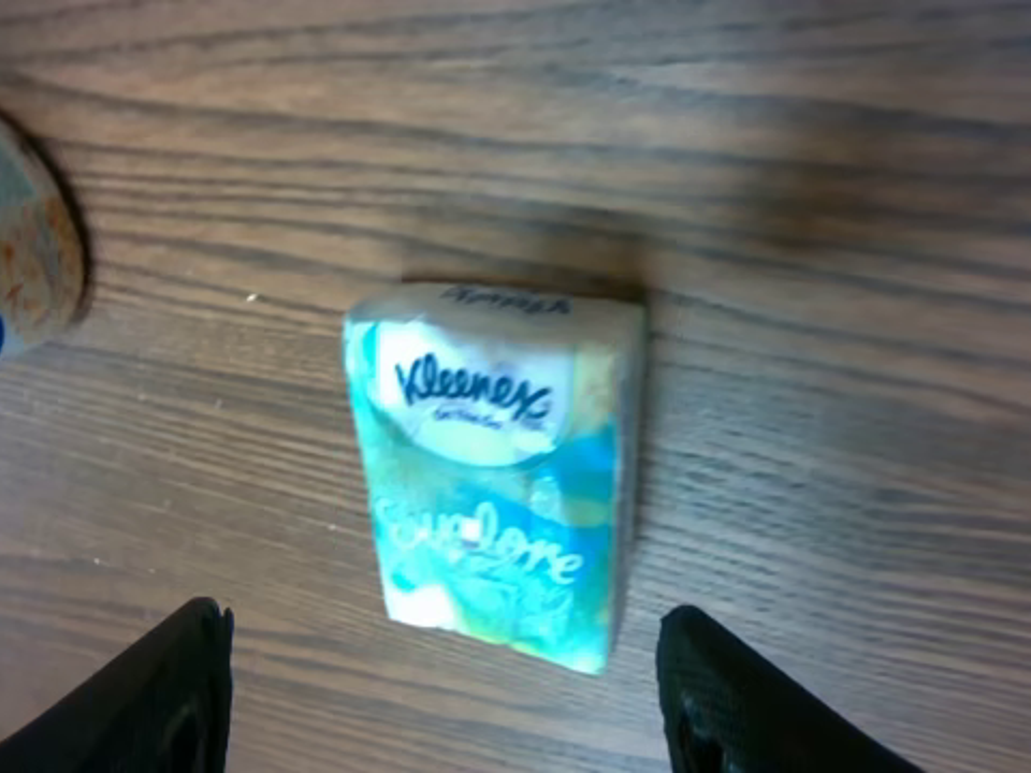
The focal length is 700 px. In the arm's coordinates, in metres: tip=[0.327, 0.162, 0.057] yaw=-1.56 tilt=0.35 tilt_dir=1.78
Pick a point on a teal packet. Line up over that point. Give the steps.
Teal packet: at (492, 368)
Where the gripper would land: (534, 484)
Offset right in the image ≈ -0.009 m
Offset up in the image ≈ 0.021 m
Image right, in the arm's axes = (cos(yaw), sin(yaw)) = (cos(-1.56), sin(-1.56)) = (0.011, -1.000)
Image up, in the arm's axes = (-sin(yaw), cos(yaw)) = (1.000, 0.011)
Move = offset right × image right + offset up × image up = -0.009 × (0.011, -1.000) + 0.021 × (1.000, 0.011) = (0.021, 0.009) m
Target = tip + move = (0.327, 0.162) + (0.021, 0.009) = (0.348, 0.171) m
Length of the move = √(0.021² + 0.009²) = 0.023 m
Lined up to begin with (within 0.02 m)? 0.023 ≥ 0.02, so no
